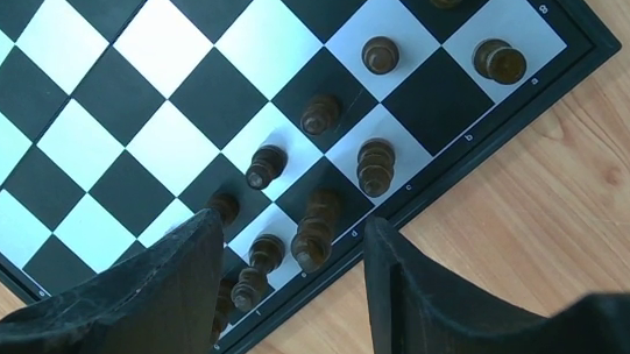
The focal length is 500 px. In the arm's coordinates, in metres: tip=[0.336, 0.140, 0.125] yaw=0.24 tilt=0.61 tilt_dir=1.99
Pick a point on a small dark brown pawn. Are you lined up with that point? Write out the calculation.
Small dark brown pawn: at (269, 161)
Spot straight below the gripper: (323, 149)
Gap right in the image ≈ -0.024 m
Gap up in the image ≈ -0.003 m
Image right, in the arm's axes = (cos(yaw), sin(yaw)) = (cos(0.24), sin(0.24)) = (0.971, 0.238)
Image up, in the arm's axes = (-sin(yaw), cos(yaw)) = (-0.238, 0.971)
Move = gap right × image right + gap up × image up = -0.024 × (0.971, 0.238) + (-0.003) × (-0.238, 0.971) = (-0.023, -0.009) m
Target = tip + move = (0.336, 0.140) + (-0.023, -0.009) = (0.313, 0.131) m
Distance to move = √((-0.023)² + (-0.009)²) = 0.025 m
Lined up (within 0.02 m)? 0.025 ≥ 0.02, so no
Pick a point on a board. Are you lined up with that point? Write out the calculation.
Board: at (121, 23)
Spot straight below the gripper: (323, 149)
Gap right in the image ≈ -0.094 m
Gap up in the image ≈ 0.058 m
Image right, in the arm's axes = (cos(yaw), sin(yaw)) = (cos(0.24), sin(0.24)) = (0.971, 0.238)
Image up, in the arm's axes = (-sin(yaw), cos(yaw)) = (-0.238, 0.971)
Move = gap right × image right + gap up × image up = -0.094 × (0.971, 0.238) + 0.058 × (-0.238, 0.971) = (-0.105, 0.034) m
Target = tip + move = (0.336, 0.140) + (-0.105, 0.034) = (0.231, 0.174) m
Distance to move = √((-0.105)² + 0.034²) = 0.110 m
Lined up (within 0.02 m)? 0.110 ≥ 0.02, so no
